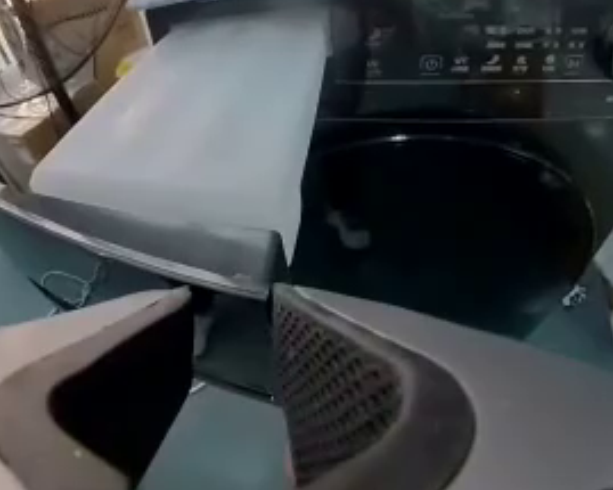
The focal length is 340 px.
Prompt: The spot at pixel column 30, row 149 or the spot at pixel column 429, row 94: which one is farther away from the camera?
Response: the spot at pixel column 30, row 149

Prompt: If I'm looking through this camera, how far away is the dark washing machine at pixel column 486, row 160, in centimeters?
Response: 33.1 centimetres

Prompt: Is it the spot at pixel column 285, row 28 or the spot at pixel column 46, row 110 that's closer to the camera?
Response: the spot at pixel column 285, row 28

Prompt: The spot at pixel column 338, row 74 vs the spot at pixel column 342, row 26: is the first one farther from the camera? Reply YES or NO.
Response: YES

